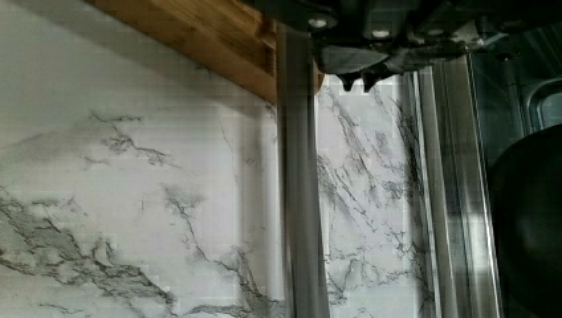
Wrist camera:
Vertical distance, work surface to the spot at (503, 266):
49 millimetres
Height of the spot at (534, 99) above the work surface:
54 millimetres
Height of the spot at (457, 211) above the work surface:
31 millimetres
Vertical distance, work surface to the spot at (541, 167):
84 millimetres
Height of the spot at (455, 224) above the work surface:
28 millimetres
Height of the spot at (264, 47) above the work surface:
20 millimetres
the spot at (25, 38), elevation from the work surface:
0 millimetres
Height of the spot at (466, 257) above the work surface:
33 millimetres
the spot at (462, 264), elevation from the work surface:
30 millimetres
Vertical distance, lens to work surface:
144 millimetres
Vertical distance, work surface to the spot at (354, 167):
0 millimetres
